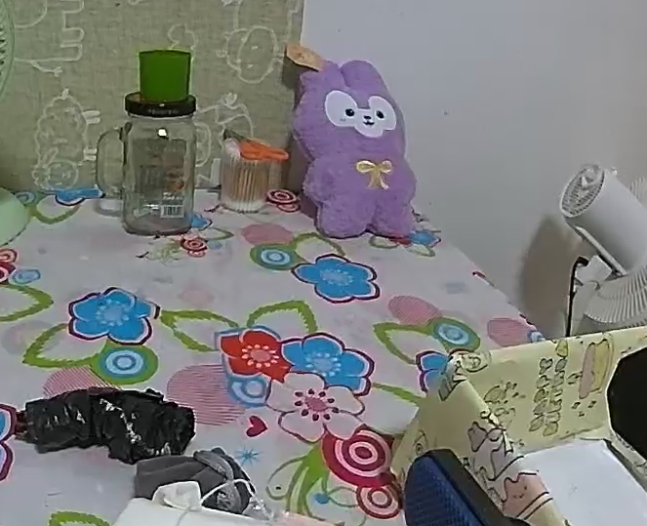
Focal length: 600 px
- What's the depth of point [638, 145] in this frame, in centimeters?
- Roughly 98.0 centimeters.
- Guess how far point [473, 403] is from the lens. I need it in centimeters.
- Depth: 28.3 centimeters.
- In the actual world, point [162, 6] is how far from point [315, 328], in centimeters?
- The distance is about 41.4 centimeters.
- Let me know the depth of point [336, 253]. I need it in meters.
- Its depth is about 0.634 meters.
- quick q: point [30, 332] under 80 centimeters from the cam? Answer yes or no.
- yes
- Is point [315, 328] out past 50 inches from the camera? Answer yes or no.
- no
